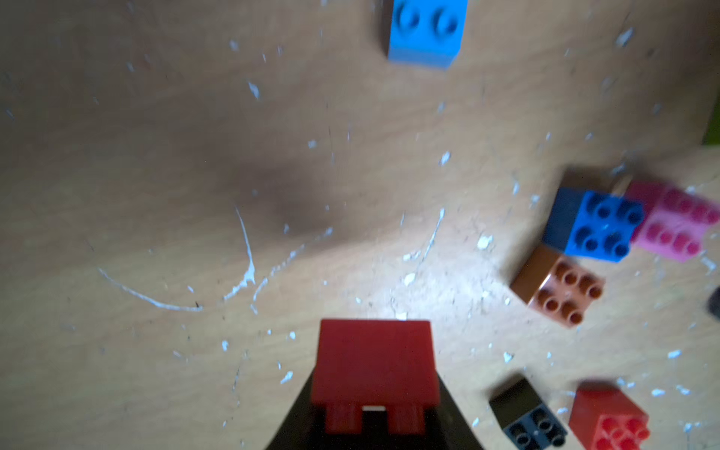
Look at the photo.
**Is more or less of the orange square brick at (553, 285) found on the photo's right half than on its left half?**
More

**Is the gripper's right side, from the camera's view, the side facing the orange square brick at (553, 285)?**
Yes

